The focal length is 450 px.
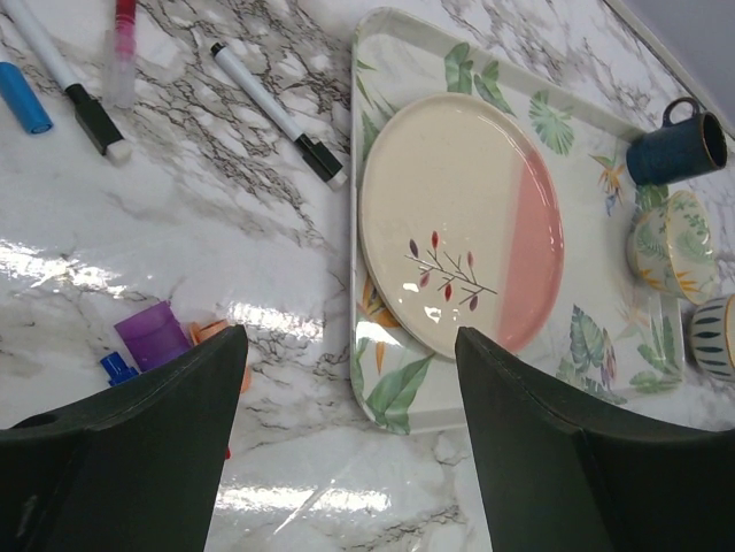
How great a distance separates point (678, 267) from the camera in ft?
1.668

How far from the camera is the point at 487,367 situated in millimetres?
112

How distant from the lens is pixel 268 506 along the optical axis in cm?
25.8

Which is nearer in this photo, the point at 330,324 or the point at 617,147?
the point at 330,324

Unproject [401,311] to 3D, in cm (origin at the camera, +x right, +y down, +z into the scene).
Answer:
(2.1, 2.0, 30.8)

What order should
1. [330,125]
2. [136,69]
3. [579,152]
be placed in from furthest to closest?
[579,152], [330,125], [136,69]

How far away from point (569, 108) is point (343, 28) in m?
0.259

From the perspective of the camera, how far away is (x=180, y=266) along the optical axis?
0.247 meters

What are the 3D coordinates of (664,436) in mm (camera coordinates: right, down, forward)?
(40, 21, 61)

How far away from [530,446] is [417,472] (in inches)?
10.09

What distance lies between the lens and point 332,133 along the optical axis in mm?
310

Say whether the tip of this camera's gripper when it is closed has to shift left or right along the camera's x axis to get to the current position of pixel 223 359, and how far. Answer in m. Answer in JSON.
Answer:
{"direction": "left", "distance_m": 0.035}

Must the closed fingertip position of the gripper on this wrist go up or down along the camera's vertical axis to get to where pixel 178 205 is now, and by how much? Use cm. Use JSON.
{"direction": "up", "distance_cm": 6.1}

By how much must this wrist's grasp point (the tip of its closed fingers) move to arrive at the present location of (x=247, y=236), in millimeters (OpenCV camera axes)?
(-67, -46, 120)

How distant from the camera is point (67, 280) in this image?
0.218 meters

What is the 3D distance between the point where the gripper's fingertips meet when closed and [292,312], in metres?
0.137

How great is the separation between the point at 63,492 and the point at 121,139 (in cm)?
21.1

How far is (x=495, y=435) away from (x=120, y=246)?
211 millimetres

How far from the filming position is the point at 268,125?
11.22 inches

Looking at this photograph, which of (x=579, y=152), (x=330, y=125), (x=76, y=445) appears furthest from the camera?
(x=579, y=152)

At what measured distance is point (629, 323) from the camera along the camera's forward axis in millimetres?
482

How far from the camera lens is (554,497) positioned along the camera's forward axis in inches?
2.85

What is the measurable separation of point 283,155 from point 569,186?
299 millimetres

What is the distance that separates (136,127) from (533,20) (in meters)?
0.413

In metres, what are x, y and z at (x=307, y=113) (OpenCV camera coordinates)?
(-0.043, -0.113, 0.301)

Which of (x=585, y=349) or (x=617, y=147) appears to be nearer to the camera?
(x=585, y=349)
